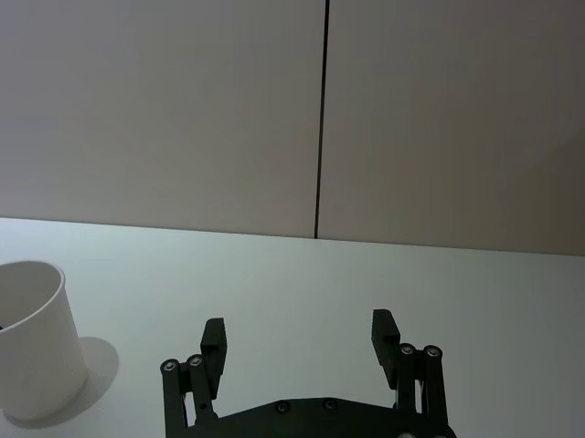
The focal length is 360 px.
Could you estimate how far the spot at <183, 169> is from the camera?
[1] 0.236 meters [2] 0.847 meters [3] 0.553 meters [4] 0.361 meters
[3] 0.553 meters
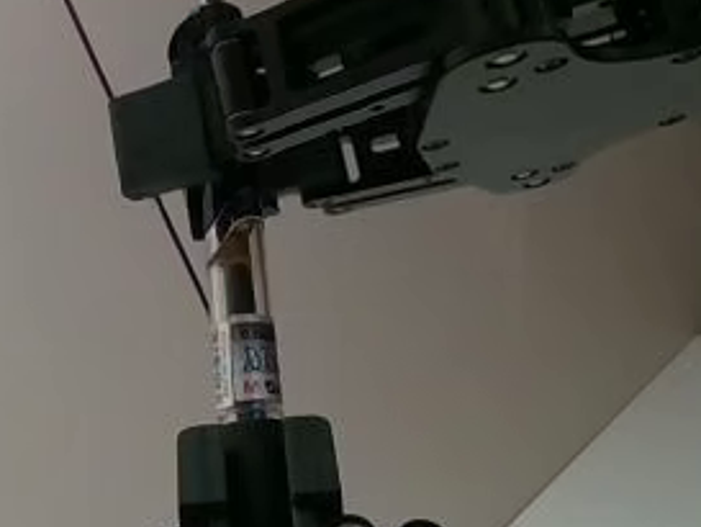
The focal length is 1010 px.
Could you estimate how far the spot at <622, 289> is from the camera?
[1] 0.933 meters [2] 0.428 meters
[1] 0.933 meters
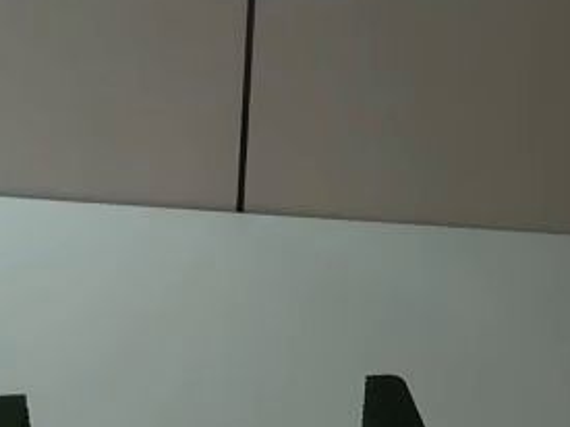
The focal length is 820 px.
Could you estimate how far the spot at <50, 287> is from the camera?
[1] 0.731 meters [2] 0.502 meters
[2] 0.502 meters
